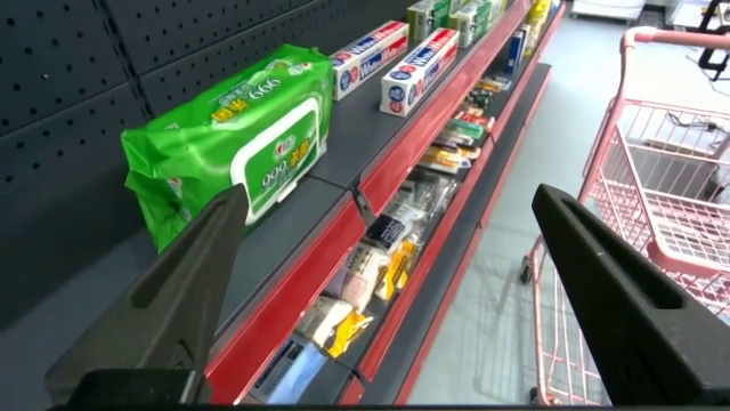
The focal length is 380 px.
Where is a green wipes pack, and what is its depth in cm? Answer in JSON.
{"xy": [244, 136], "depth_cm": 27.4}
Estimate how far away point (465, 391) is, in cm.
111.8
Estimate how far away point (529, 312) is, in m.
1.31
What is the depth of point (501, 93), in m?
1.34
